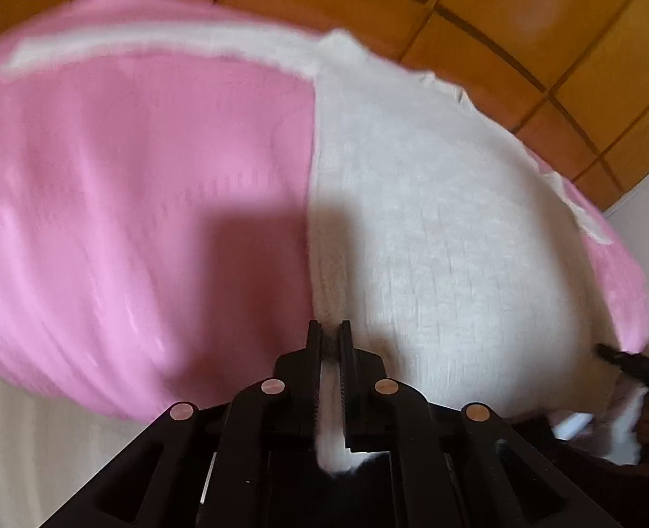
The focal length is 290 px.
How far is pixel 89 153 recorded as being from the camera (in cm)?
12.6

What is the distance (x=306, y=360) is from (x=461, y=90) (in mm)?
520

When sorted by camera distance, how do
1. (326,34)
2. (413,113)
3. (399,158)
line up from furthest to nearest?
1. (326,34)
2. (413,113)
3. (399,158)

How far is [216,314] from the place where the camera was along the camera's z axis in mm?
120

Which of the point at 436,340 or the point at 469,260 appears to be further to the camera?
the point at 469,260

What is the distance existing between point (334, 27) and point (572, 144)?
73.2 cm

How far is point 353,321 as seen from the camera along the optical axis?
0.451ft

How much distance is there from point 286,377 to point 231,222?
8.8 centimetres

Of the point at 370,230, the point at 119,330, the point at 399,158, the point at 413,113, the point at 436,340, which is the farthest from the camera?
the point at 413,113

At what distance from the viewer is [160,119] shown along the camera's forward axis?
0.16m

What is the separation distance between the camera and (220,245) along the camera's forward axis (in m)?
0.14

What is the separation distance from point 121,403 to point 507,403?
8.10 inches

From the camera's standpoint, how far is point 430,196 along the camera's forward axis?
204 millimetres

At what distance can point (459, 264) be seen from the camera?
0.18m

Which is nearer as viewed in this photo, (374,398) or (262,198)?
(374,398)

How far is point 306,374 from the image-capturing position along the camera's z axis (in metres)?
0.09

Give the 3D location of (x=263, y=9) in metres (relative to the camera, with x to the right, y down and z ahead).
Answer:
(-0.115, -0.454, 0.372)

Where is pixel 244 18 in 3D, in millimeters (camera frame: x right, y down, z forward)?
(-135, -399, 342)

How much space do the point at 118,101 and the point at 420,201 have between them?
0.24 meters

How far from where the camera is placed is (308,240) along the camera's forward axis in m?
0.15

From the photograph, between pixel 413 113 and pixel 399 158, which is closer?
pixel 399 158

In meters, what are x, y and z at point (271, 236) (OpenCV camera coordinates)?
(-0.027, -0.014, 0.148)

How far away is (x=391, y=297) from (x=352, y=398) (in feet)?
0.26
